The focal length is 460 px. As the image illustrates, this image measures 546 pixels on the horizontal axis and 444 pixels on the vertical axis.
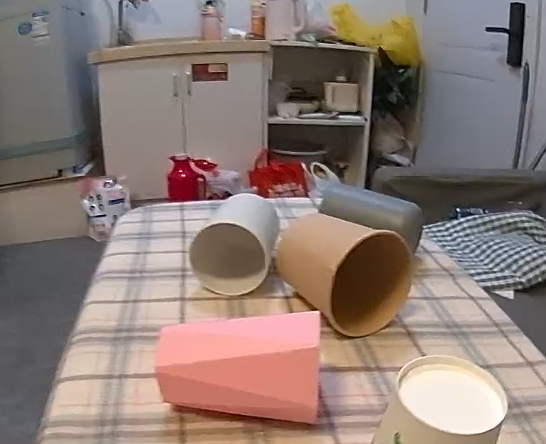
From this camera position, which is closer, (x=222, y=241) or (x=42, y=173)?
(x=222, y=241)

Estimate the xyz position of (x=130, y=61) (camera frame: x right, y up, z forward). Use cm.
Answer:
(-57.5, 70.7, 178.4)

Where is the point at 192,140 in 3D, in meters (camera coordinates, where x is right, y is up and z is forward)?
(-0.340, 0.363, 1.945)

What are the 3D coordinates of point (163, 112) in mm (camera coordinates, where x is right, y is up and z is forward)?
(-453, 486, 1883)

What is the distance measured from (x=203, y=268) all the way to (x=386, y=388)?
0.198 meters

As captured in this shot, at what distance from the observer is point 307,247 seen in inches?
14.17

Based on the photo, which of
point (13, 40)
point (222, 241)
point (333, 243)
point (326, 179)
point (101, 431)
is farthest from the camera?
point (326, 179)

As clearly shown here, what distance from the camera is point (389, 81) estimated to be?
6.862 feet

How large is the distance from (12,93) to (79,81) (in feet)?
0.984

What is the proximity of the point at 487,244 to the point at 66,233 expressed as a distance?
5.444 feet

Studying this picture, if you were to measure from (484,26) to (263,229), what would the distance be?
169.0cm

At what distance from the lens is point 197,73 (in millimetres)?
1853

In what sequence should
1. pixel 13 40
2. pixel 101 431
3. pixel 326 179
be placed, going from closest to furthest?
pixel 101 431 → pixel 13 40 → pixel 326 179

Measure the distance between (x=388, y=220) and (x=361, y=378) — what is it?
0.656 feet

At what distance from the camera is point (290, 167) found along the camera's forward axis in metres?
1.938

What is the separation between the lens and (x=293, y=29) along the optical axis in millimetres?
1957

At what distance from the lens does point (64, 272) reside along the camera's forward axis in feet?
5.108

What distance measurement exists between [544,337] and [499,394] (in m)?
0.680

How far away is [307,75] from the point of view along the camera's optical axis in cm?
215.7

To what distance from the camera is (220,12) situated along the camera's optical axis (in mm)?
1928

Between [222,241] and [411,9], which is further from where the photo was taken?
[411,9]

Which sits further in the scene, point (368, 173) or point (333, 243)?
point (368, 173)

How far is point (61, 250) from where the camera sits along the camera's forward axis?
1754 mm
